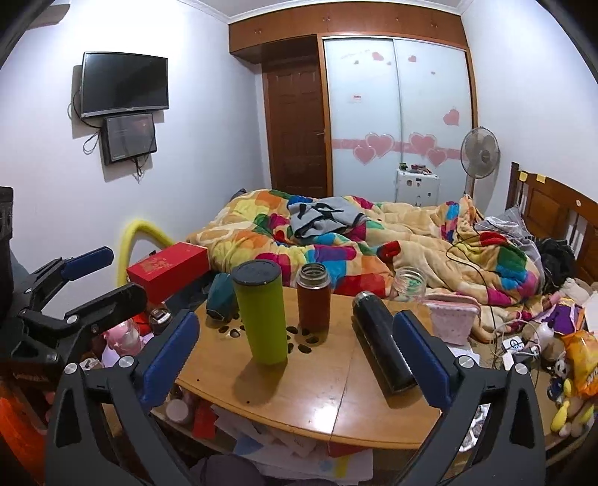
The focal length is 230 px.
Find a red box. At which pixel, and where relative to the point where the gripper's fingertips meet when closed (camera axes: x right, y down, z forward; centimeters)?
(168,269), offset (-38.9, 3.0, 51.3)

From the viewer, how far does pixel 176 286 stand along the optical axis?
68.0cm

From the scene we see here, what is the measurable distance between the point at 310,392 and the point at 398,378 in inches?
5.26

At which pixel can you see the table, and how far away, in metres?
[318,396], 0.295 metres

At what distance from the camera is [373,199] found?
7.301 feet

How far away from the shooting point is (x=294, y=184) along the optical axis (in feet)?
10.043

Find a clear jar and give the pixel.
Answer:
[410, 283]

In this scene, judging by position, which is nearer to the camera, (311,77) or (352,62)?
(352,62)

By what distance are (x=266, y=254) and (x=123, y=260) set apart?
1.045m

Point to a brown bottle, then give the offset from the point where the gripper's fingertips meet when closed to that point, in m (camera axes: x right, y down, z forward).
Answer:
(313, 297), offset (0.033, 0.046, 0.254)

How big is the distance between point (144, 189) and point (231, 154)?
119.2 cm

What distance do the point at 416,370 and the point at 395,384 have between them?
242mm

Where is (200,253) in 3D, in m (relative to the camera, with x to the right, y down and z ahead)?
(-0.327, 0.019, 0.764)

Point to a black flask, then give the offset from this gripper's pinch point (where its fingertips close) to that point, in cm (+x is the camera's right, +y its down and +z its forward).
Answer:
[381,340], offset (13.8, 11.0, 20.1)

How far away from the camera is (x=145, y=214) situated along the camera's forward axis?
52.66 inches

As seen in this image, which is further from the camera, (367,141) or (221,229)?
(367,141)

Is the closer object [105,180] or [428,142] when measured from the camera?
[105,180]

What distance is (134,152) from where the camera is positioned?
1.092m

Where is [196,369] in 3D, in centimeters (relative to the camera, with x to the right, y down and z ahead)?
(-17.2, 21.3, 34.1)

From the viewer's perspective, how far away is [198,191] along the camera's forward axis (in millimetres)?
1856

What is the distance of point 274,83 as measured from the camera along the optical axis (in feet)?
8.066

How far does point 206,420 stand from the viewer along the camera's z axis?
0.398 metres

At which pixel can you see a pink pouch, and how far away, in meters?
[452,318], 0.496 meters
